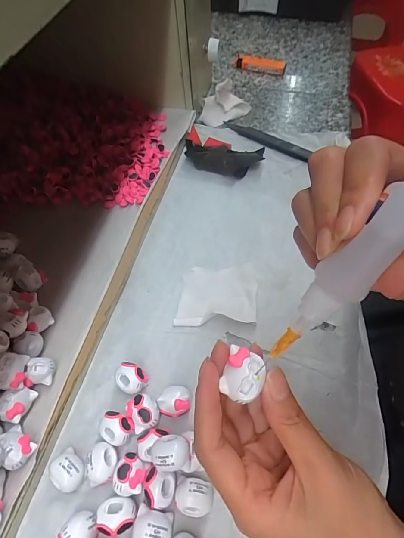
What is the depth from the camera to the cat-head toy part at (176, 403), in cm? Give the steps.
Edges: (156, 401), (191, 401)
Actual size across the view ≈ 2.7 cm
Size in pixels = 191 - 156 = 35 px
Focal length ≈ 330 px
Depth = focal length * actual size / size in pixels = 330 * 2.7 / 35 = 25.5 cm
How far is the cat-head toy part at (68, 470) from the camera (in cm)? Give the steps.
Edges: (52, 484), (82, 460)
Actual size across the view ≈ 2.7 cm
Size in pixels = sqrt((82 - 52)^2 + (484 - 460)^2) = 38 px
Depth = focal length * actual size / size in pixels = 330 * 2.7 / 38 = 23.4 cm
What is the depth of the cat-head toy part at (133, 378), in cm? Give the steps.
Edges: (114, 377), (148, 377)
Actual size across the view ≈ 2.7 cm
Size in pixels = 148 - 114 = 34 px
Depth = focal length * actual size / size in pixels = 330 * 2.7 / 34 = 26.2 cm
